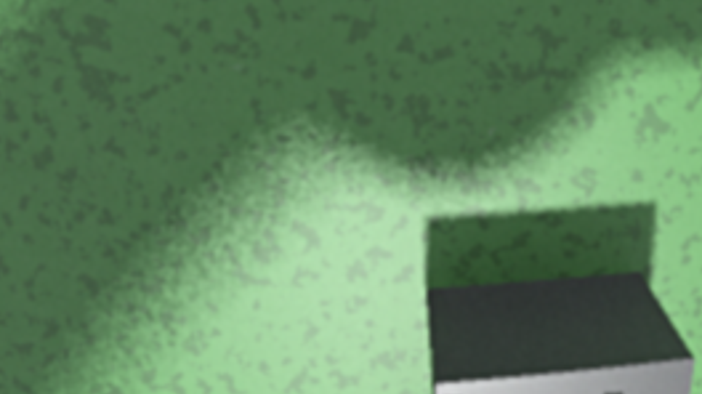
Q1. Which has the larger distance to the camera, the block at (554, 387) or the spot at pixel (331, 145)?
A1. the spot at pixel (331, 145)

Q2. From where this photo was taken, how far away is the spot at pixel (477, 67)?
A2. Close to 19 centimeters.

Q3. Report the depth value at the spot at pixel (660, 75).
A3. Estimated at 19 centimeters.

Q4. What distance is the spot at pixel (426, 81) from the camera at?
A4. Depth: 19 centimeters.

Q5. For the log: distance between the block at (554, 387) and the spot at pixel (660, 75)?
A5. That's roughly 8 centimeters.

